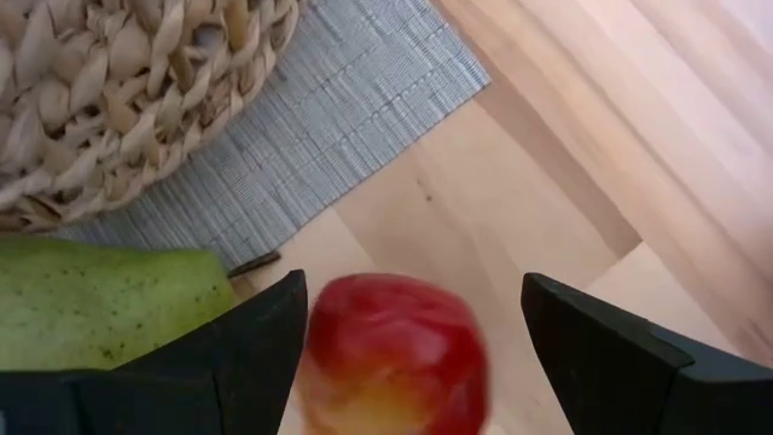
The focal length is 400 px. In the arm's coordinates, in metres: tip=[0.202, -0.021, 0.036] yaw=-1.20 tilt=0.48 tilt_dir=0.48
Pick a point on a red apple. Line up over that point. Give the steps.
Red apple: at (396, 353)
Where the gripper would land: (419, 285)
Gap right in the picture ≈ -0.007 m
Gap up in the picture ≈ -0.018 m
Picture right, in the arm's axes = (cos(yaw), sin(yaw)) = (cos(-1.20), sin(-1.20)) = (0.362, -0.932)
Picture up, in the arm's axes = (-sin(yaw), cos(yaw)) = (0.932, 0.362)
Move = gap right × picture right + gap up × picture up = -0.007 × (0.362, -0.932) + (-0.018) × (0.932, 0.362) = (-0.019, 0.000) m
Target = tip + move = (0.202, -0.021) + (-0.019, 0.000) = (0.183, -0.021) m
Distance to move = √((-0.019)² + 0.000²) = 0.019 m
Lined up before moving (within 0.02 m)? 0.019 < 0.02, so yes
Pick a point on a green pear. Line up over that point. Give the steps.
Green pear: at (109, 302)
Where the gripper would land: (419, 285)
Gap right in the picture ≈ -0.093 m
Gap up in the picture ≈ -0.006 m
Picture right, in the arm's axes = (cos(yaw), sin(yaw)) = (cos(-1.20), sin(-1.20)) = (0.362, -0.932)
Picture up, in the arm's axes = (-sin(yaw), cos(yaw)) = (0.932, 0.362)
Move = gap right × picture right + gap up × picture up = -0.093 × (0.362, -0.932) + (-0.006) × (0.932, 0.362) = (-0.039, 0.085) m
Target = tip + move = (0.202, -0.021) + (-0.039, 0.085) = (0.163, 0.064) m
Distance to move = √((-0.039)² + 0.085²) = 0.094 m
Lined up before moving (within 0.02 m)? 0.094 ≥ 0.02, so no
